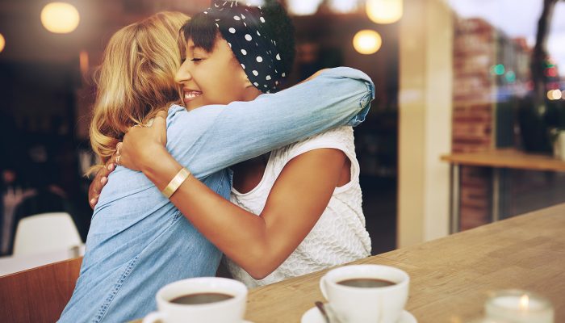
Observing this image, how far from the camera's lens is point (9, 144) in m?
5.25

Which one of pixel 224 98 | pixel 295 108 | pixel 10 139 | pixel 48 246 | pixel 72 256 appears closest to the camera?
pixel 295 108

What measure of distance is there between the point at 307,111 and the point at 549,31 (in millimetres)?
3218

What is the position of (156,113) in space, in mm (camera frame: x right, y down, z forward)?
(-309, -118, 1233)

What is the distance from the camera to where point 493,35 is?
144 inches

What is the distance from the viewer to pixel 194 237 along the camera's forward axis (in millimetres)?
1139

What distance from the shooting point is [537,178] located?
11.2 ft

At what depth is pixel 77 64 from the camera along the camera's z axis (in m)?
6.03

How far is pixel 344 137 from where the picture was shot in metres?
1.15

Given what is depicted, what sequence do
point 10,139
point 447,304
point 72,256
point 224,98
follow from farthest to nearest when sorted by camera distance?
point 10,139, point 72,256, point 224,98, point 447,304

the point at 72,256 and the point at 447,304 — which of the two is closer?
the point at 447,304

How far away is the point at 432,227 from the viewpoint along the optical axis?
3.71 metres

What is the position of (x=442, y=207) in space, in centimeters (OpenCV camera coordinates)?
(119, 35, 373)

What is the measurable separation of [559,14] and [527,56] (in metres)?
0.35

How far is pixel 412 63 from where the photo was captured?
12.2 feet

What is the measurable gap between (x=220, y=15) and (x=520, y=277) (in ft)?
2.98

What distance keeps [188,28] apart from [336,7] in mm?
3052

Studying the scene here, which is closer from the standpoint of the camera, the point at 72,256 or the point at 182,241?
the point at 182,241

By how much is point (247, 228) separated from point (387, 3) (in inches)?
126

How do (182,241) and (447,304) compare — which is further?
(182,241)

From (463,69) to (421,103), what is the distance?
396 millimetres

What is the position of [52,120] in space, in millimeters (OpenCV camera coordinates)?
(-2792, -494, 6066)

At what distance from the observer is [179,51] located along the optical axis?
1300 millimetres
